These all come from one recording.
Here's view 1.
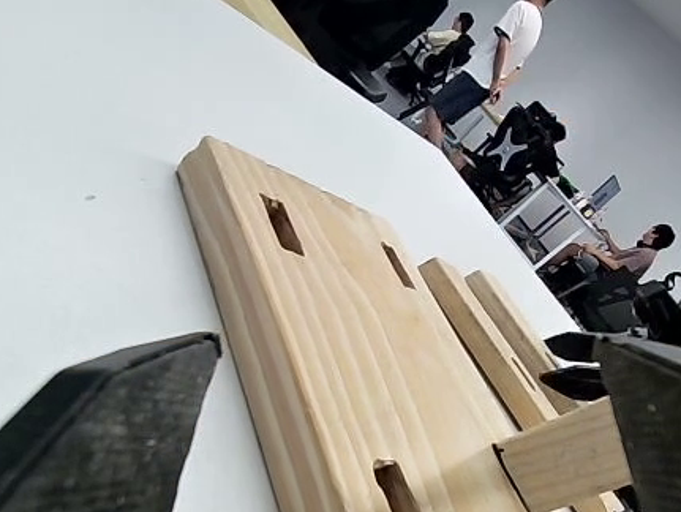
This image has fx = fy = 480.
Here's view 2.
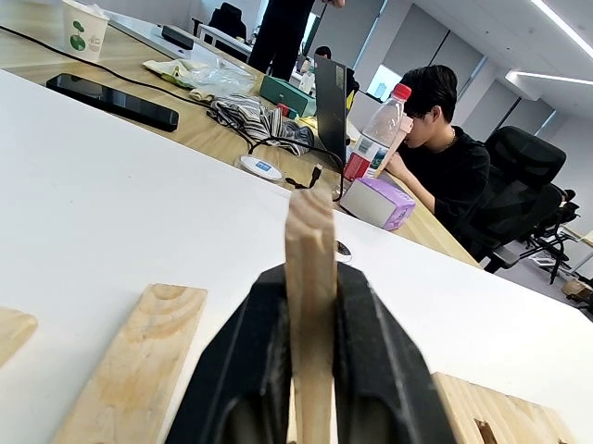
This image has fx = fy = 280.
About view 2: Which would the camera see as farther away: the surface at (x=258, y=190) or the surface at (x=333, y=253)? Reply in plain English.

Given the surface at (x=258, y=190) and the surface at (x=333, y=253), the farther one from the lens is the surface at (x=258, y=190).

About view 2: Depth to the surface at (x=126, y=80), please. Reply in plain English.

The surface at (x=126, y=80) has a depth from the camera of 50.8 cm.

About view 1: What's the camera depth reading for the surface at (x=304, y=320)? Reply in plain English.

Along the camera's viewing axis, the surface at (x=304, y=320) is 18.8 cm out.

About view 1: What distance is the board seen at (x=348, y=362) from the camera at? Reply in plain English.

Judging by eye, the board seen at (x=348, y=362) is 18.8 cm from the camera.

